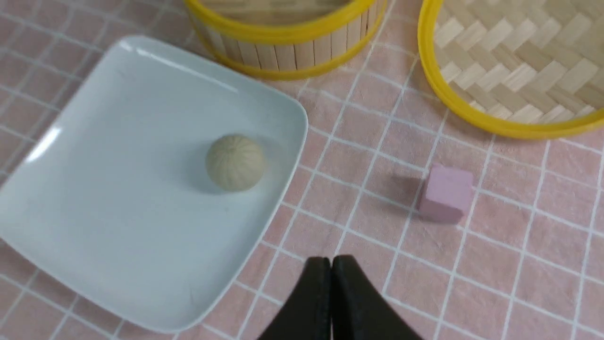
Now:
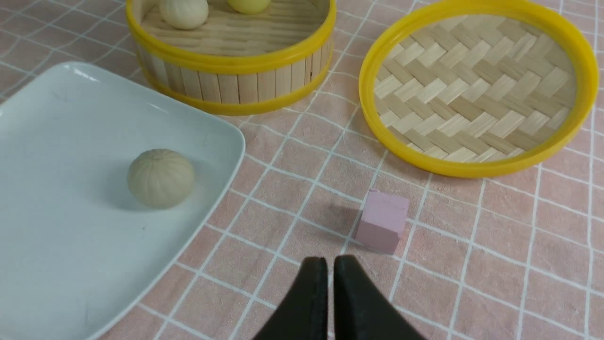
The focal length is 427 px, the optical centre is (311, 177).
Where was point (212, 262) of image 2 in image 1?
[289, 238]
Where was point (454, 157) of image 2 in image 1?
[519, 116]
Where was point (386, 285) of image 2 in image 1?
[450, 256]
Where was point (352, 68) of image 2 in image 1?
[409, 10]
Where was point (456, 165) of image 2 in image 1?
[522, 127]
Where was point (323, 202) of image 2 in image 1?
[386, 172]
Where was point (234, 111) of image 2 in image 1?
[292, 77]
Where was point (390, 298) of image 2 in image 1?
[454, 269]
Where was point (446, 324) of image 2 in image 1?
[508, 292]
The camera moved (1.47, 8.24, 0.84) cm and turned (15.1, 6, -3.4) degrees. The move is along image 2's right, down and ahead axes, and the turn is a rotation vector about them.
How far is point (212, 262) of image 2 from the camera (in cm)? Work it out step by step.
Match in image 1: (289, 238)
Lens distortion: small
Without the rotation = (289, 238) rotated by (-15.1, -6, 3.4) degrees = (233, 359)
Shift in y = 359 − 262 = 97 px
Pixels from centre = 359 − 177 = 182 px
Depth = (focal length × move down − pixels from centre × move ahead) / shift = (427 × 8.24 − 182 × 0.84) / 97 = (3518.48 − 152.88) / 97 = 3365.6 / 97 = 34.7 cm
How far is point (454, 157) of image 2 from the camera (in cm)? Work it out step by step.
Match in image 1: (519, 116)
Lens distortion: small
Without the rotation = (519, 116) rotated by (-15.1, -6, 3.4) degrees = (466, 240)
Shift in y = 240 − 157 = 83 px
Pixels from centre = 240 − 177 = 63 px
Depth = (focal length × move down − pixels from centre × move ahead) / shift = (427 × 8.24 − 63 × 0.84) / 83 = (3518.48 − 52.92) / 83 = 3465.56 / 83 = 41.8 cm
